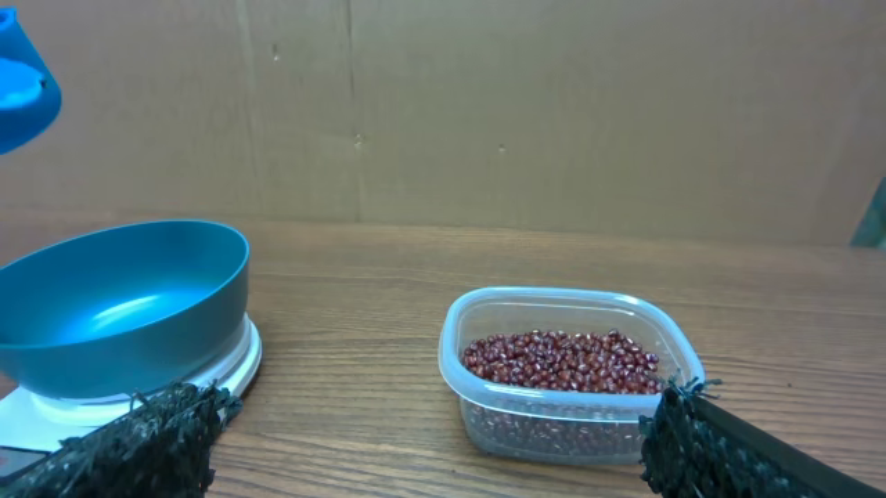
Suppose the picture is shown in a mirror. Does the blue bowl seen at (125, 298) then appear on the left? No
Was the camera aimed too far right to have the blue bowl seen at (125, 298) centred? Yes
